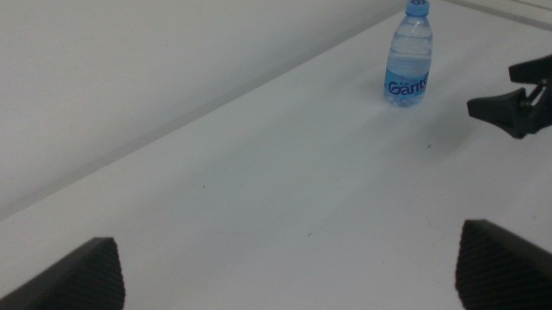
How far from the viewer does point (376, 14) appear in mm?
932

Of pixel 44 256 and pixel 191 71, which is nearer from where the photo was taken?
pixel 44 256

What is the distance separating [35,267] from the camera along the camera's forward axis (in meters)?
0.506

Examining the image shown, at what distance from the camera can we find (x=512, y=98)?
485 mm

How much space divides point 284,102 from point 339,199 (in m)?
0.220

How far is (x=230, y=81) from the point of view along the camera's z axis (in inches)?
30.01

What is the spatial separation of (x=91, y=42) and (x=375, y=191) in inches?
16.55

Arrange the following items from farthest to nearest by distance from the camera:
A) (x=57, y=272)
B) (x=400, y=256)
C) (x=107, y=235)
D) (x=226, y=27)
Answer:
(x=226, y=27), (x=107, y=235), (x=400, y=256), (x=57, y=272)

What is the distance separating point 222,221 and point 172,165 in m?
0.132

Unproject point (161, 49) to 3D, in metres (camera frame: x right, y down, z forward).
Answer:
(-0.171, -0.157, 0.644)

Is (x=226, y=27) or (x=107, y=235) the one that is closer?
(x=107, y=235)

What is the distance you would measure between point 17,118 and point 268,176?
33.6 cm

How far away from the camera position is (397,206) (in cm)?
53.3

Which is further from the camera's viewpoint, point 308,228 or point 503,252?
point 308,228

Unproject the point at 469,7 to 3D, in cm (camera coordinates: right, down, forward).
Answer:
(40.4, -31.0, 90.6)

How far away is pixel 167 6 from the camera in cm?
61.4

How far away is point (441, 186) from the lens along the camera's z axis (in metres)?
0.551

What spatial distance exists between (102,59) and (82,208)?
0.670 ft

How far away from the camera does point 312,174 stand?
582mm

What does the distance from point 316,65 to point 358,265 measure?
408 mm

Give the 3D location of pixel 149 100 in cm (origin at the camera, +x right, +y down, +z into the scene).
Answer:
(-19.9, -8.5, 67.6)

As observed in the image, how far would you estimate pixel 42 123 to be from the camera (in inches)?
23.08

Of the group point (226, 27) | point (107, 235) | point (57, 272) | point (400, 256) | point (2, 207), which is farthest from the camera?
point (226, 27)
